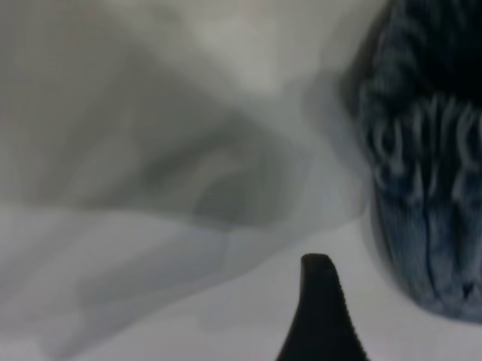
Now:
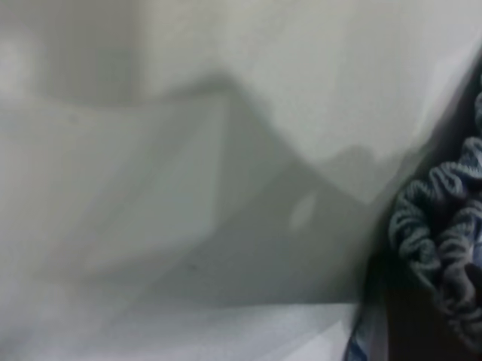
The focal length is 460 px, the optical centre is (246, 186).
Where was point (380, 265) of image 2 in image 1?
on the gripper
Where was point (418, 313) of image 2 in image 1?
on the gripper
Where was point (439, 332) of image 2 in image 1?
on the gripper
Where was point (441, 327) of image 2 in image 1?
on the gripper
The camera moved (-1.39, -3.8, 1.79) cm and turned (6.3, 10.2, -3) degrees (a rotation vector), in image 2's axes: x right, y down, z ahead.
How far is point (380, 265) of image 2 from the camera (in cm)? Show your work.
Match in image 1: it moves with the camera, so can't triangulate
Depth ≈ 12.0 cm
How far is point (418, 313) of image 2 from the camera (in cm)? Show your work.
Match in image 1: it moves with the camera, so can't triangulate
Depth ≈ 9.6 cm
